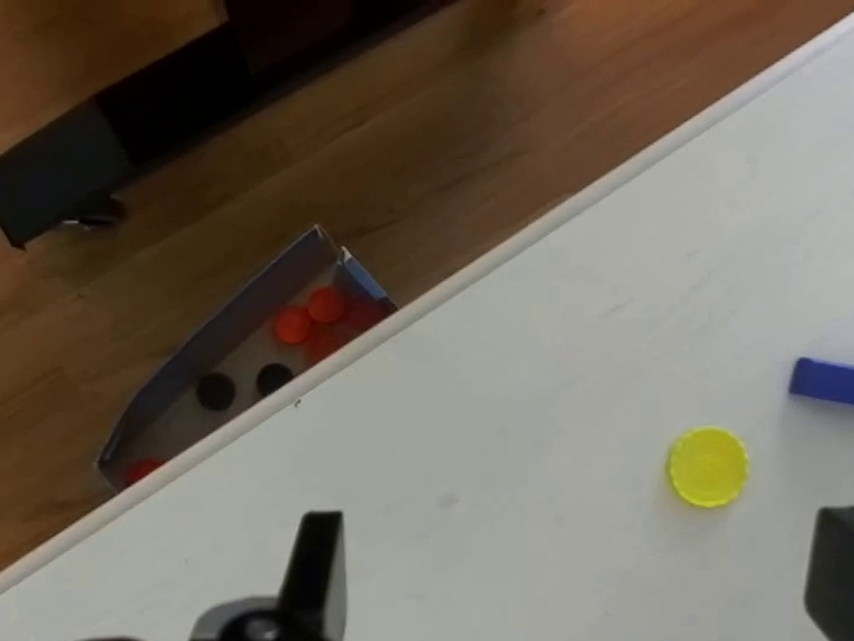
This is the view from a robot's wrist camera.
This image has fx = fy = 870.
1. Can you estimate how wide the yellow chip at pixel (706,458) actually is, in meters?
0.032
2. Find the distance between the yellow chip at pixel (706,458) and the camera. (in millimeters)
340
